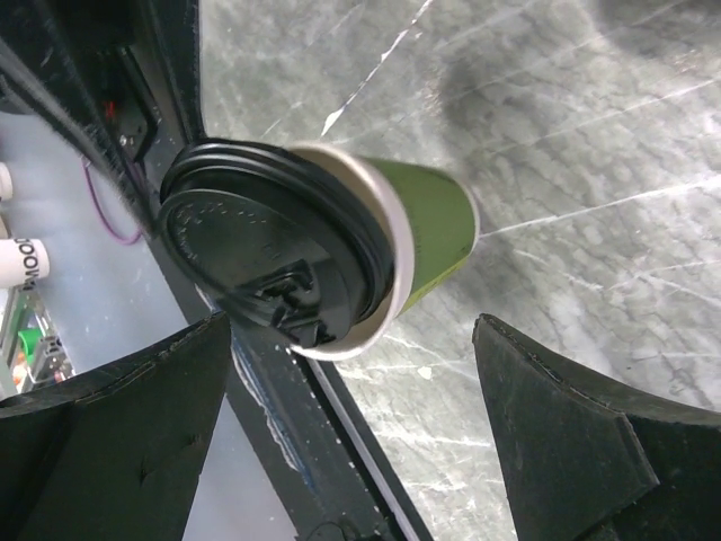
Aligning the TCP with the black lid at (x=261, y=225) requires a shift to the left.
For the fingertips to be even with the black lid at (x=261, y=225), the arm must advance 15 mm.
